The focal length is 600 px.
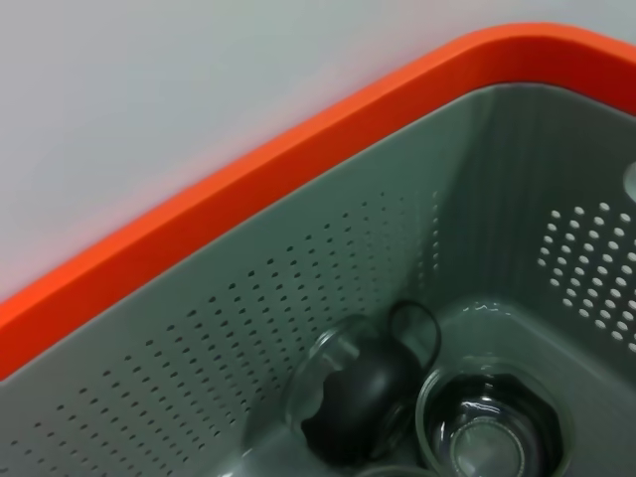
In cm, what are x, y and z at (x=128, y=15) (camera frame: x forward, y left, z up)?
(17.8, 5.3, 6.6)

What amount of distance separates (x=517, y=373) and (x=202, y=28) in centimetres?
23.1

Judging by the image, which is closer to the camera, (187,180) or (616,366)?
(187,180)

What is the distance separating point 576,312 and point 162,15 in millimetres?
267

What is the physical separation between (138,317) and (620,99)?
8.05 inches

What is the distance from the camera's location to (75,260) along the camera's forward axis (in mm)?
210

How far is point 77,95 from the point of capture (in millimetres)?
183

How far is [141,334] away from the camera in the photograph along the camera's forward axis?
238mm

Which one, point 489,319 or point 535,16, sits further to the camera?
point 489,319

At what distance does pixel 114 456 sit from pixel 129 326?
3.17 inches

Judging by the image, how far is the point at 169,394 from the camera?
0.891ft

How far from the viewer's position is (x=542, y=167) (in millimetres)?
286

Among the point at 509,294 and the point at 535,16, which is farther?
the point at 509,294

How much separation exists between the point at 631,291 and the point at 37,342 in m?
0.264

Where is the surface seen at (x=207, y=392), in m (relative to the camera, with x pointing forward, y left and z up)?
(0.289, 0.050, -0.071)

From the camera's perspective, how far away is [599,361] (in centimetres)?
34.8

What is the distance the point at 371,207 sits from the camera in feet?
0.901

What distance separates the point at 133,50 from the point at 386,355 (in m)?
0.186

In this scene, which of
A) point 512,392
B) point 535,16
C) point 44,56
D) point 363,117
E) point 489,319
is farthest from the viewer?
point 489,319

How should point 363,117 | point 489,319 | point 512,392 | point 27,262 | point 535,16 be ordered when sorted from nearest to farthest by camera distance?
point 27,262, point 363,117, point 535,16, point 512,392, point 489,319

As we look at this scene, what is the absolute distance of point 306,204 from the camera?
0.815 feet

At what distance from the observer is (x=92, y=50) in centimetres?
17.8

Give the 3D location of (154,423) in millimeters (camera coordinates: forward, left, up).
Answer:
(278, 72, -83)
